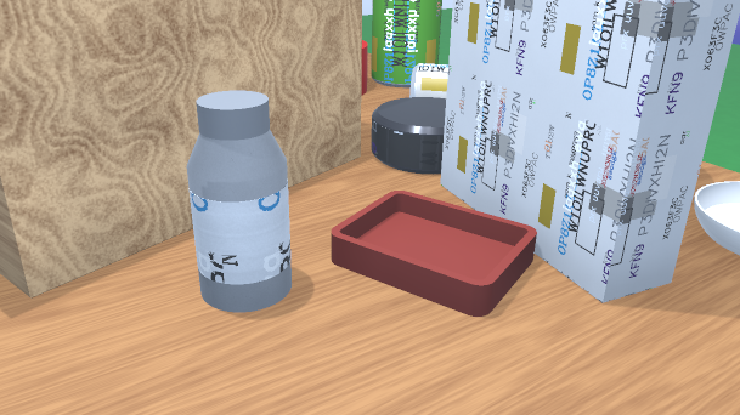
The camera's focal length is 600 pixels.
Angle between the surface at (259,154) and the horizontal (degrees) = 65
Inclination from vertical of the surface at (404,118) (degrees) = 89
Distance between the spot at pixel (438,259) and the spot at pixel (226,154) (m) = 0.124
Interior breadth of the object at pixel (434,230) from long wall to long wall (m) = 0.061
